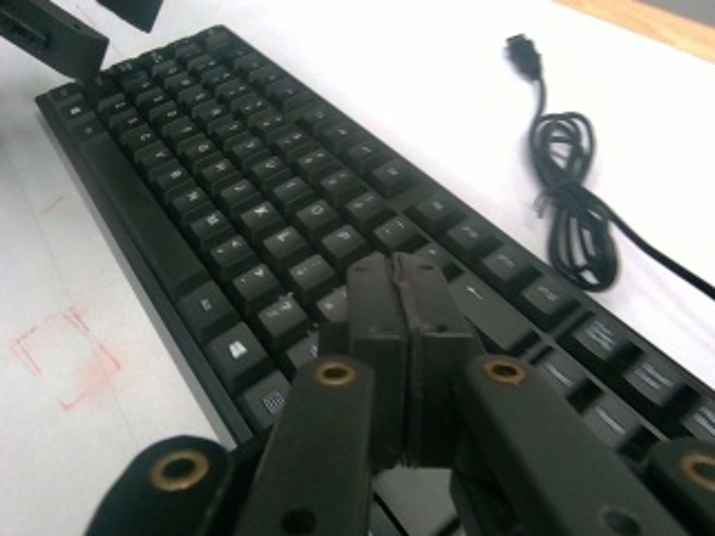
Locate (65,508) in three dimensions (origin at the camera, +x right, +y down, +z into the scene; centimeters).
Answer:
(-9.2, 7.6, 15.0)

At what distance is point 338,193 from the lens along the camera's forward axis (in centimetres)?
20.9

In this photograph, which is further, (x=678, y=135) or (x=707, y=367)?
(x=678, y=135)

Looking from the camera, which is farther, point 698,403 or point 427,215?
point 427,215

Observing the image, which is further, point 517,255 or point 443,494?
point 517,255

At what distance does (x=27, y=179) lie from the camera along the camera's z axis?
0.25m

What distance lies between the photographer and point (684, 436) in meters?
0.14

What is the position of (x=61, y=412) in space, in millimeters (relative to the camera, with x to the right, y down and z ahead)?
(-106, 52, 171)

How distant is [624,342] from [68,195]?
25.8cm

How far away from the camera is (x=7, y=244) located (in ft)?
0.73

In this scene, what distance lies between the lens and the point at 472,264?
187 mm

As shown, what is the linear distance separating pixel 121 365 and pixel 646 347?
187 millimetres

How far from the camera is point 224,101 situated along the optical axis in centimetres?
26.1

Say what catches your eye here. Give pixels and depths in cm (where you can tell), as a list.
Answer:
- loose plug (521, 52): 31.3 cm
- keys (242, 190): 21.2 cm
- coiled cable (573, 190)

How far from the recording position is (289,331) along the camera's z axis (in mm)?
168

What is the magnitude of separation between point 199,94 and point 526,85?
0.640 ft

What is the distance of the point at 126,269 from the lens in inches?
8.35

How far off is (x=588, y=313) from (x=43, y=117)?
31.3 cm
